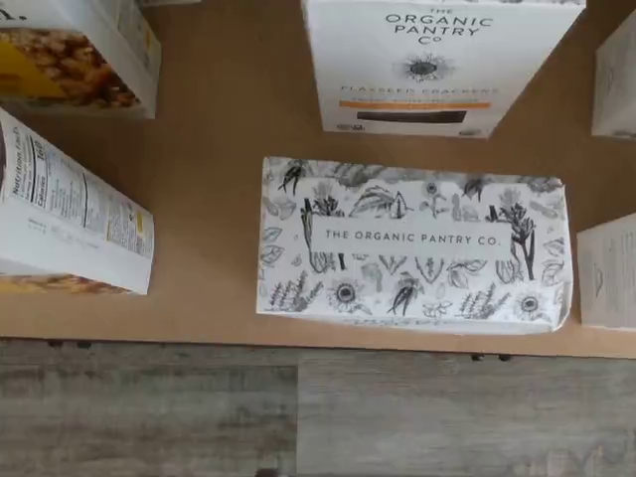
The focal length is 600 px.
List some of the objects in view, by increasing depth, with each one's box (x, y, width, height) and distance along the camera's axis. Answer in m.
white patterned box: [257, 157, 315, 177]; 0.235 m
small white box: [0, 109, 154, 185]; 0.280 m
small white box: [304, 0, 281, 138]; 0.320 m
small white box: [0, 0, 161, 117]; 0.337 m
small white box: [577, 214, 59, 116]; 0.372 m

